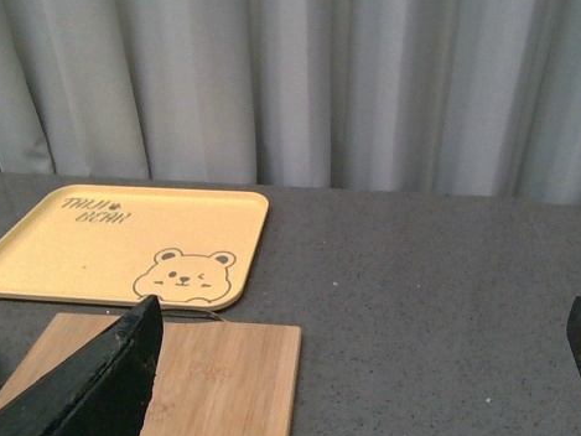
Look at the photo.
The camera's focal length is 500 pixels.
The surface at (373,374) and the surface at (233,19) differ in depth, and the closer of them is the surface at (373,374).
The surface at (418,160) and the surface at (574,51) differ in depth, and the closer of them is the surface at (574,51).
The camera sees the surface at (166,89) at a depth of 67.1 cm.
The distance between the lens and the surface at (42,65) is 68.0 cm.
